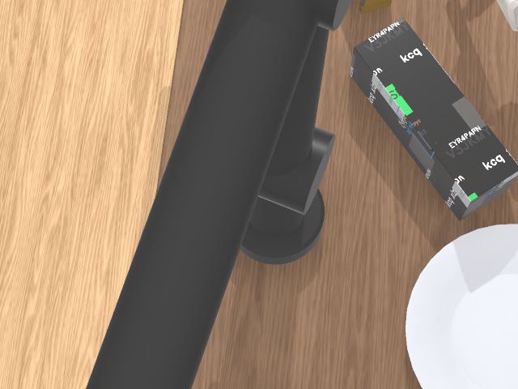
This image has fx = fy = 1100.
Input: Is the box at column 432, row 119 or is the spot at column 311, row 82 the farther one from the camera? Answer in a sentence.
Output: I'd go with the box at column 432, row 119.
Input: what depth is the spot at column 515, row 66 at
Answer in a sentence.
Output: I'd estimate 49.2 inches.
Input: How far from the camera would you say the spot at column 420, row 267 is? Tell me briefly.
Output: Approximately 46.3 inches.
